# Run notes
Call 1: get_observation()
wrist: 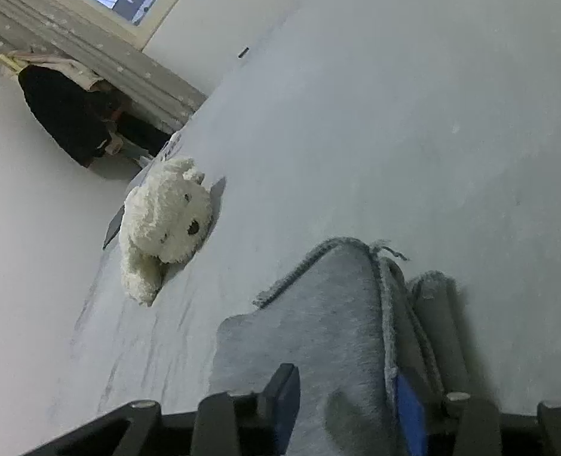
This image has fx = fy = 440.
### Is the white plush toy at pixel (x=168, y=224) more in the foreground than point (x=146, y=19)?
yep

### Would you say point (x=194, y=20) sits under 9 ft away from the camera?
yep

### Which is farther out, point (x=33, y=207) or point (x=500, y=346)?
point (x=33, y=207)

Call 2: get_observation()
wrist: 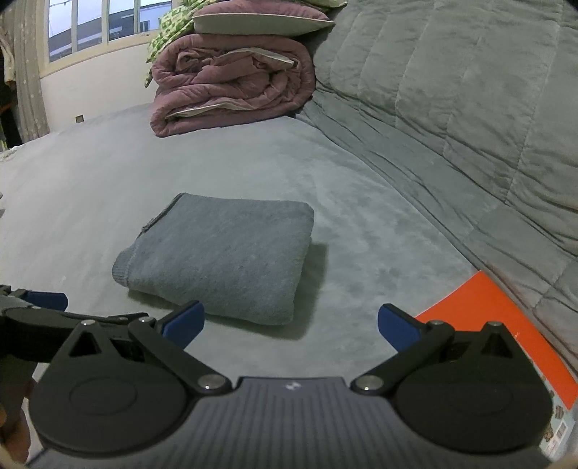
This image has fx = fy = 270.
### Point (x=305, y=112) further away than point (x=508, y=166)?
yep

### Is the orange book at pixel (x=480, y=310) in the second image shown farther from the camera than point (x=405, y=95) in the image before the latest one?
nope

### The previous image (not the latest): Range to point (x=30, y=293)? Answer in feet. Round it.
6 ft

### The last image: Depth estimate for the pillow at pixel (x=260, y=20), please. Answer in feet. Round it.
2 ft

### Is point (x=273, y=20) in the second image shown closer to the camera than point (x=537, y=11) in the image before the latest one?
nope

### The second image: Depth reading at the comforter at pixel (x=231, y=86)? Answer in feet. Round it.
2 ft

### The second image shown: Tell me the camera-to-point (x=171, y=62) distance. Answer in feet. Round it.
2 ft

